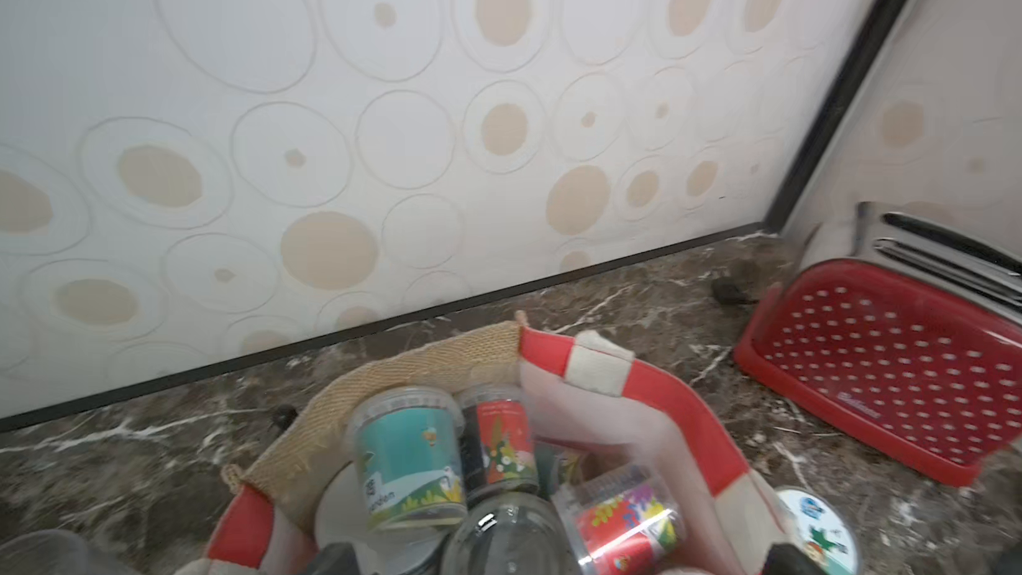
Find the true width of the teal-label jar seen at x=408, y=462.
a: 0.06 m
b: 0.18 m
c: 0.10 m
a

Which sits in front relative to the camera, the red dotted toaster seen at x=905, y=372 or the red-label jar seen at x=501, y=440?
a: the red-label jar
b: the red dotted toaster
a

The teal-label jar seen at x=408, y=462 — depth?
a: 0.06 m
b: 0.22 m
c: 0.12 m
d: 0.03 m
b

